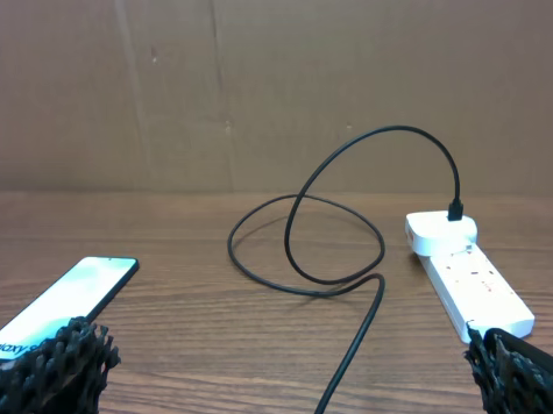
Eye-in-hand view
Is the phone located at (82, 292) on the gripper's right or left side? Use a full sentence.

Relative to the gripper, the phone is on the left.

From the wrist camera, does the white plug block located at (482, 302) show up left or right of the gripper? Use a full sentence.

To grasp the white plug block located at (482, 302), the jaws have to slide right.

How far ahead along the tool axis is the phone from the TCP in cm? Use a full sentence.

The forward distance from the fingertips along the gripper's pointing direction to the phone is 25.0 cm.

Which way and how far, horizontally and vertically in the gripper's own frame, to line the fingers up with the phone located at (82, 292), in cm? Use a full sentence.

To line the gripper up with the phone located at (82, 292) in its own frame, it should move 22.9 cm left and 17.5 cm down.

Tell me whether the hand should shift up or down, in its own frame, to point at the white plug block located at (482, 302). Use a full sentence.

In the gripper's own frame, pointing straight at the white plug block located at (482, 302) requires the gripper to move down.

